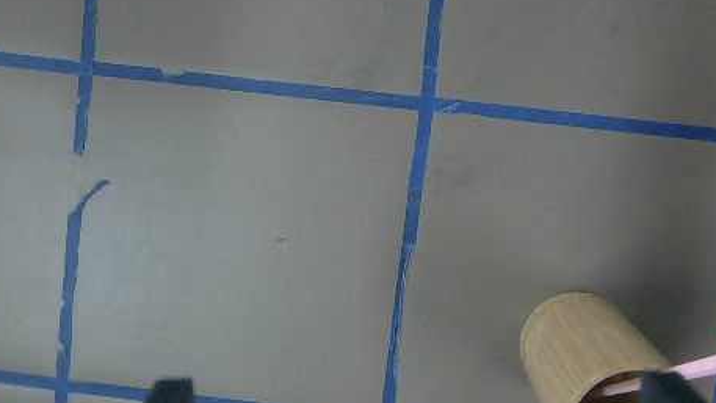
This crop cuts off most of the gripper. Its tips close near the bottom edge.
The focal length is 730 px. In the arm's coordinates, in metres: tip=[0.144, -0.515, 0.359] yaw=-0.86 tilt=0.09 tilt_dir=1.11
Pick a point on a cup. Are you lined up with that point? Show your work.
Cup: pixel (580, 345)
Spot straight below the gripper: (395, 193)
Gap right in the picture: about 0.108 m
Gap up in the picture: about -0.083 m
Picture right, in the arm's axes = (cos(yaw), sin(yaw)) = (cos(-0.86), sin(-0.86)) = (0.652, -0.758)
Picture up, in the arm's axes = (-sin(yaw), cos(yaw)) = (0.758, 0.652)
Move = gap right * picture right + gap up * picture up = 0.108 * (0.652, -0.758) + (-0.083) * (0.758, 0.652) = (0.008, -0.136) m
Goal = tip + move = (0.144, -0.515) + (0.008, -0.136) = (0.152, -0.651) m
Length of the move = sqrt(0.008^2 + (-0.136)^2) = 0.136 m
Lined up (within 0.02 m)? 0.136 >= 0.02, so no
